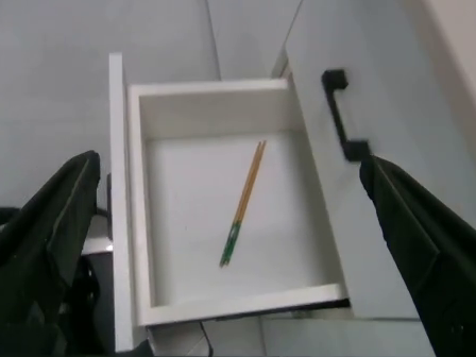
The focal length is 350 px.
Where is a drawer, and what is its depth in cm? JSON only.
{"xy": [186, 247], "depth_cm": 54.7}
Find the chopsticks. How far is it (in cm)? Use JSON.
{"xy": [242, 199], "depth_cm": 58.1}
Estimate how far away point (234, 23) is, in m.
0.77
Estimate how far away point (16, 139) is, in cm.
100.8
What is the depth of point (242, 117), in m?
0.56
